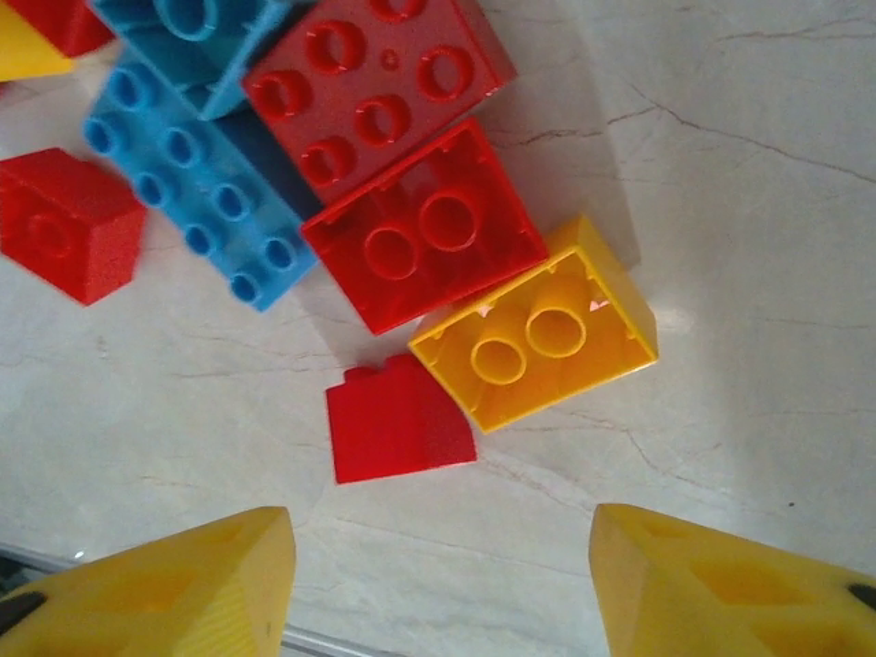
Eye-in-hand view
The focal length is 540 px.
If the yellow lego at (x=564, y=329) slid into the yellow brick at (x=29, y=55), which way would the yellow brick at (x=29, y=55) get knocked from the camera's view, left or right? Left.
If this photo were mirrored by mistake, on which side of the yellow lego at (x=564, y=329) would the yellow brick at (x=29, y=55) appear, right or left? Right.
